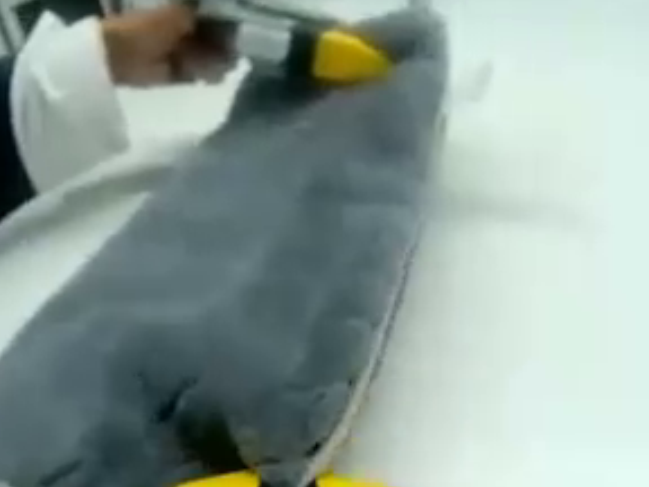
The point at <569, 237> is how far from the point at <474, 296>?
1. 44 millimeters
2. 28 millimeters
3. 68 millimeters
3
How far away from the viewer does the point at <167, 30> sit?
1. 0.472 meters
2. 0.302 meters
2
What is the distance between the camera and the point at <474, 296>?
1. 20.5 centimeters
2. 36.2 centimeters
1
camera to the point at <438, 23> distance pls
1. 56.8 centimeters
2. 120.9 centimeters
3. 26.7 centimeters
3
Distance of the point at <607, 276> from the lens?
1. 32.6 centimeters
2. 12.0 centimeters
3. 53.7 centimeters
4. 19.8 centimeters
4
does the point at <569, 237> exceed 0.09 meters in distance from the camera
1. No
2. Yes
2
